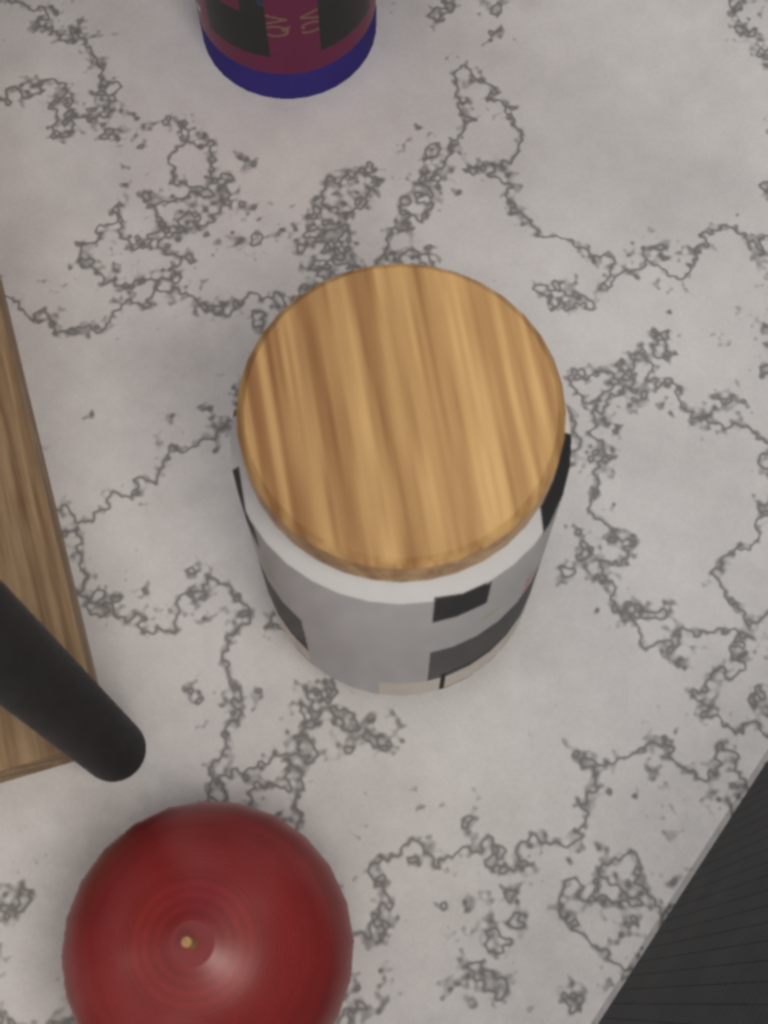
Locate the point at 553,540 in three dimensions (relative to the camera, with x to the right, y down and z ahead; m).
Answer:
(0.054, 0.009, 0.471)

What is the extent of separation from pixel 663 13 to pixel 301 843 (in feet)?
1.083

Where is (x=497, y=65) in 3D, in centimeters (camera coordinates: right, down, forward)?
(4.1, -16.1, 52.8)

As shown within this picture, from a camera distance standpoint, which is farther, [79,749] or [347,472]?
[79,749]

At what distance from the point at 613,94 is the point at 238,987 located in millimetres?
334

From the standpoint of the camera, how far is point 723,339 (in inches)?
19.40

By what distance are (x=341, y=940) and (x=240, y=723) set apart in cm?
9.0

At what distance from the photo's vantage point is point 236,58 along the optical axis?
20.04 inches

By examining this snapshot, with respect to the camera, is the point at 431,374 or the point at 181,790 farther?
the point at 181,790

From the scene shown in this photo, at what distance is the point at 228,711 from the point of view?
45.4 centimetres

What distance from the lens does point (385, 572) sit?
0.333 metres

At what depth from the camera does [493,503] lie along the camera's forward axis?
332mm

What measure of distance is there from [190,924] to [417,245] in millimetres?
247

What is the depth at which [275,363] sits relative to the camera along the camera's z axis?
344 mm

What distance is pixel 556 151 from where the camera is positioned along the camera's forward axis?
51.6cm

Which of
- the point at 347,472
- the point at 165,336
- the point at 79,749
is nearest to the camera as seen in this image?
the point at 347,472

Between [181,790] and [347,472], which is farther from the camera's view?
[181,790]

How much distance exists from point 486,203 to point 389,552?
0.715ft

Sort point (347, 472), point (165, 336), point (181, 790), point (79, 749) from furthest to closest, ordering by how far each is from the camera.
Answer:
point (165, 336) → point (181, 790) → point (79, 749) → point (347, 472)

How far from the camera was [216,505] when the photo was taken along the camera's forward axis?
18.71 inches

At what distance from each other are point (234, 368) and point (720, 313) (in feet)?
0.542

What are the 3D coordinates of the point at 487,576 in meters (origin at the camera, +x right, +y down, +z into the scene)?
(0.025, 0.015, 0.347)

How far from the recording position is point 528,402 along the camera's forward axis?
1.116ft
